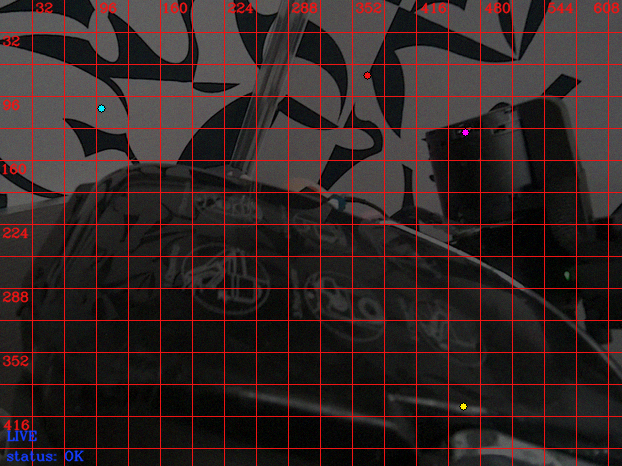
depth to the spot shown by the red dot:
678 millimeters
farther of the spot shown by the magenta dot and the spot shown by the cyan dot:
the spot shown by the cyan dot
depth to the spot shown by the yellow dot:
105 millimeters
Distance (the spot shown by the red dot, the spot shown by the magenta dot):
442 millimeters
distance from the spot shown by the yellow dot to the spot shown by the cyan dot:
533 millimeters
